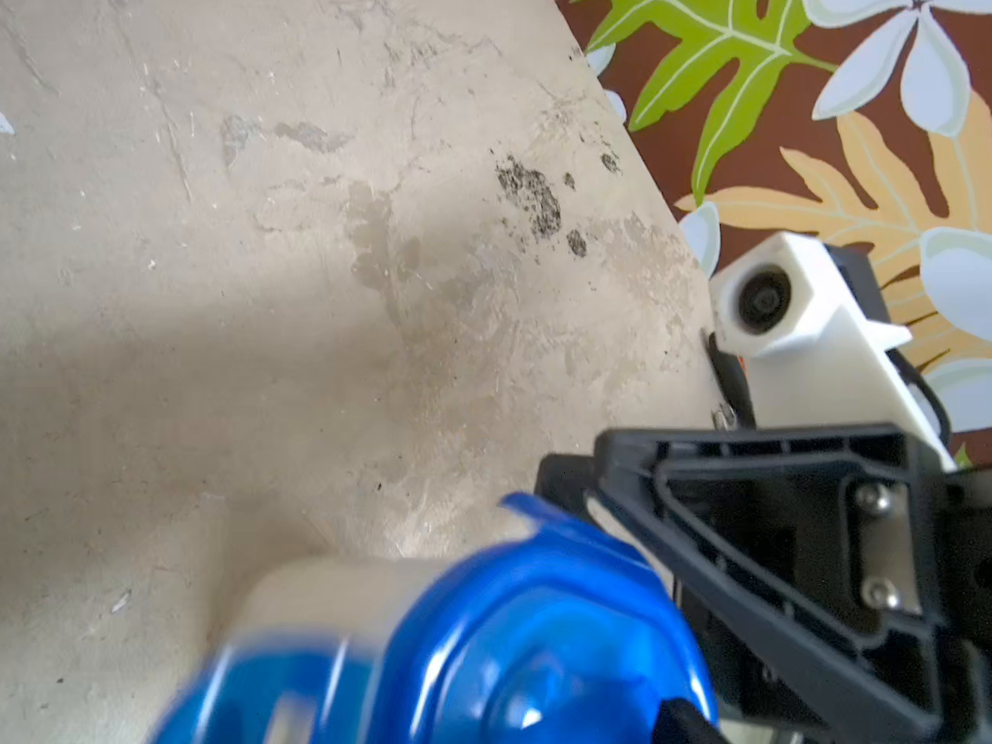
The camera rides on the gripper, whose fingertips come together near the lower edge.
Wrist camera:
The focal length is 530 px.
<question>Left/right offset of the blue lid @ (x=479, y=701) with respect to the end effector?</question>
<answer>Right: 4 millimetres.</answer>
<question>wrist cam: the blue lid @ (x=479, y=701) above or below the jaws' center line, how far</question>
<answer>Up: 18 millimetres.</answer>
